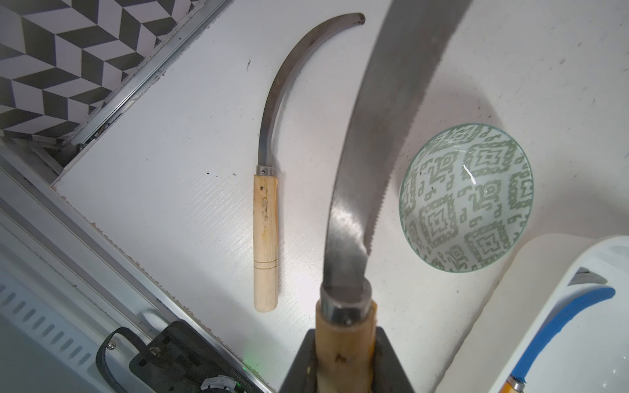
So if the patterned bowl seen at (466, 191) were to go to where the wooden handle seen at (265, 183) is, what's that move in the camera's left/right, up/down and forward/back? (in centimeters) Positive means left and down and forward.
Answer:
[20.1, -0.6, -1.4]
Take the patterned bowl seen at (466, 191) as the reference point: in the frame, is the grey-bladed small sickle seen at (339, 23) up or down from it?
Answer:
up
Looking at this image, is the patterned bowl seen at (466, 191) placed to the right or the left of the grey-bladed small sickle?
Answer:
right
